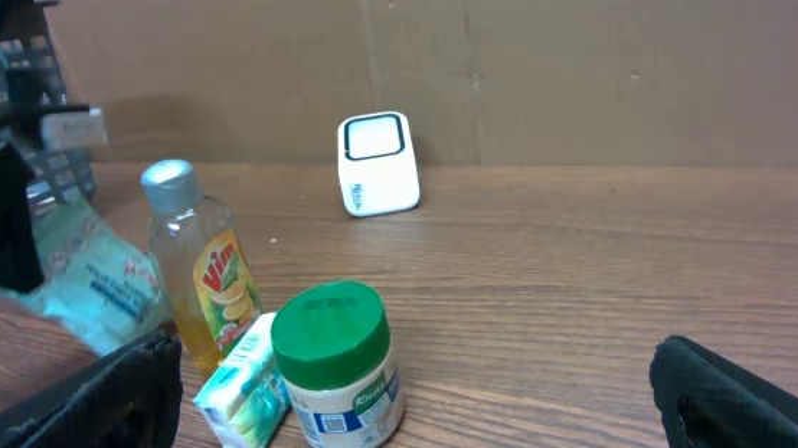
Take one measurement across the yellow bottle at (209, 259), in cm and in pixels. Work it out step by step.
True span ≈ 5.6 cm
Endpoints: (160, 277), (239, 249)
Apparent span = √((239 − 160)² + (277 − 249)²) = 84 px
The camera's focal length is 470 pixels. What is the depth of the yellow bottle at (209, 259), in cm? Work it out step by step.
Distance = focal length × true span ÷ apparent span = 470 × 5.6 ÷ 84 = 31.3 cm
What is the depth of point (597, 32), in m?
0.538
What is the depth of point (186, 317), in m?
0.320
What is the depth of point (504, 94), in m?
0.604
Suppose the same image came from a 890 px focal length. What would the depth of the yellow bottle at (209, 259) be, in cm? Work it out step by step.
Distance = focal length × true span ÷ apparent span = 890 × 5.6 ÷ 84 = 59.3 cm
